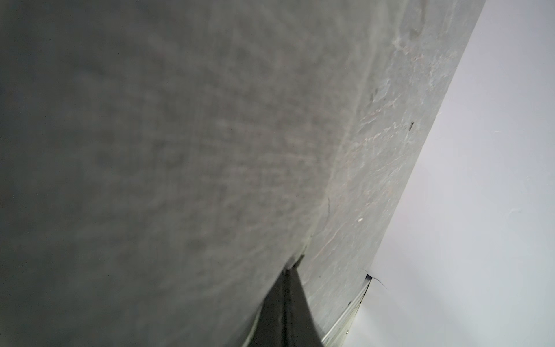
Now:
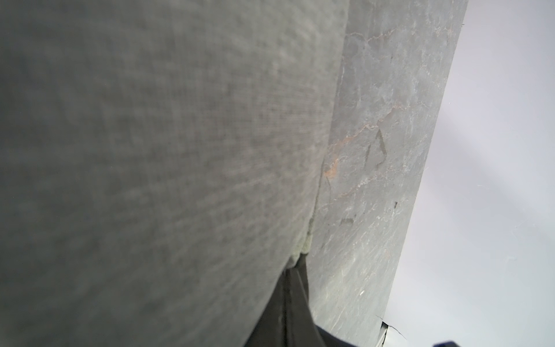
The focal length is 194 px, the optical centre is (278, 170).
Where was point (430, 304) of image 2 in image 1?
[416, 258]
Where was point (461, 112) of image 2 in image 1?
[492, 44]
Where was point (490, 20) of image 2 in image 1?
out of view
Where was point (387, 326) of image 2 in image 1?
[370, 278]
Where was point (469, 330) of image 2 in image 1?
[452, 284]
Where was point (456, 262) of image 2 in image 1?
[452, 216]
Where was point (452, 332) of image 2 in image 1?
[434, 285]
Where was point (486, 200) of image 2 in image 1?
[499, 148]
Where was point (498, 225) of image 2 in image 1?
[506, 176]
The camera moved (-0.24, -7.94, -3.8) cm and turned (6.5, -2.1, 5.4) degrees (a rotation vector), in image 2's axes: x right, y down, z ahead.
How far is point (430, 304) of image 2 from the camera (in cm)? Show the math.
Same point in image 1: (416, 258)
Lens distortion: small, but non-square pixels can throw off triangulation
Depth ≈ 41.2 cm
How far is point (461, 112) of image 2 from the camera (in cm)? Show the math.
Same point in image 1: (492, 44)
Lens distortion: small, but non-square pixels can throw off triangulation
Depth ≈ 33.9 cm
